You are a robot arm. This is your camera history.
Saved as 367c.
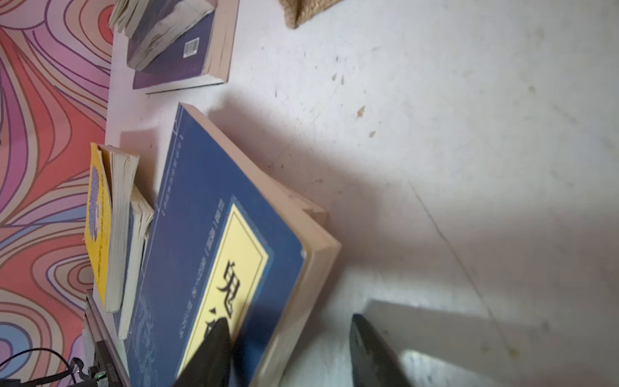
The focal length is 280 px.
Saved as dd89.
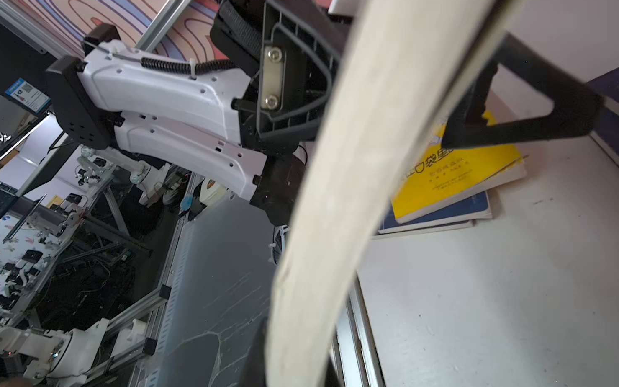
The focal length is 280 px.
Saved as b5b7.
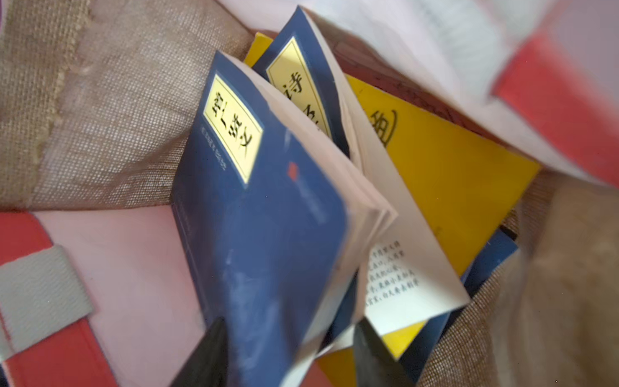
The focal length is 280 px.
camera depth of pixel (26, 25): 0.123 metres.
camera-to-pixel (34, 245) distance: 0.148 metres.
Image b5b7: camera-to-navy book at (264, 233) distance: 0.120 metres.
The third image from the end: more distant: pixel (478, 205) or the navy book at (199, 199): The navy book at (199, 199).
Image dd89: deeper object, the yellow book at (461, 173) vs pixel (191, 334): Pixel (191, 334).
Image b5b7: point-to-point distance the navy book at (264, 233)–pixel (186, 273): 0.103 metres.
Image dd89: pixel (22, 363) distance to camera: 0.692 metres.
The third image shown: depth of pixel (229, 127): 0.150 metres.
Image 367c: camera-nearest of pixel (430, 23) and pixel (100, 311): Pixel (430, 23).
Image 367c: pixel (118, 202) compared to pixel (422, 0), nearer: Pixel (422, 0).
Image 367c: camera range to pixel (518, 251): 0.071 metres.
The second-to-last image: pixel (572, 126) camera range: 0.128 metres.
